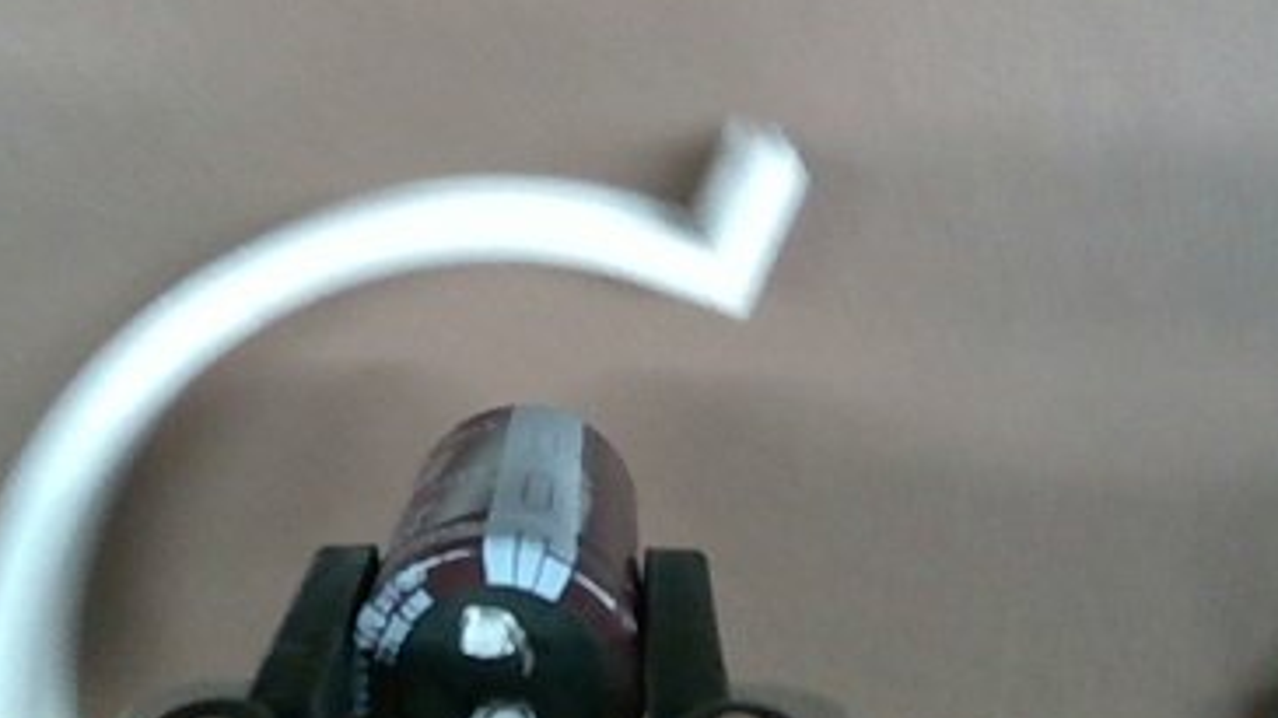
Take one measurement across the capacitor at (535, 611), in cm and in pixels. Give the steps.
Actual size ~ 2.7 cm
Edge pixels: (362, 611), (635, 611)
Size in the image = 635 - 362 = 273 px
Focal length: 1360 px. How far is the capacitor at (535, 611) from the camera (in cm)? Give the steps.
Distance from the camera = focal length * actual size / size in the image = 1360 * 2.7 / 273 = 13.5 cm
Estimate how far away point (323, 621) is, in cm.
14.2
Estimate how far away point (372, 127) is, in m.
0.225
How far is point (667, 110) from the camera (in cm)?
22.8
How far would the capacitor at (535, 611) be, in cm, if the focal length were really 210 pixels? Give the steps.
Distance from the camera = focal length * actual size / size in the image = 210 * 2.7 / 273 = 2.1 cm
